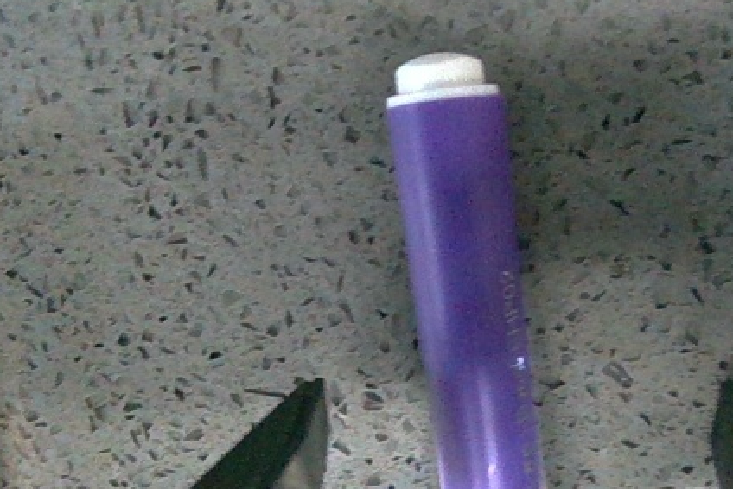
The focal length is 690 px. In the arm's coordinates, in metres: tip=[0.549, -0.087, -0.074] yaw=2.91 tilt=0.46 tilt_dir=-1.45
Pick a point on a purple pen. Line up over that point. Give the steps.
Purple pen: pixel (446, 116)
Going straight down, the gripper lands at: (510, 409)
Gap right in the image ≈ -0.009 m
Gap up in the image ≈ 0.041 m
Image right, in the arm's axes = (cos(yaw), sin(yaw)) = (cos(2.91), sin(2.91)) = (-0.973, 0.230)
Image up, in the arm's axes = (-sin(yaw), cos(yaw)) = (-0.230, -0.973)
Move = gap right × image right + gap up × image up = -0.009 × (-0.973, 0.230) + 0.041 × (-0.230, -0.973) = (-0.001, -0.042) m
Goal = tip + move = (0.549, -0.087) + (-0.001, -0.042) = (0.548, -0.129) m
Length of the move = √((-0.001)² + (-0.042)²) = 0.042 m
Already lined up (within 0.02 m)? 0.042 ≥ 0.02, so no
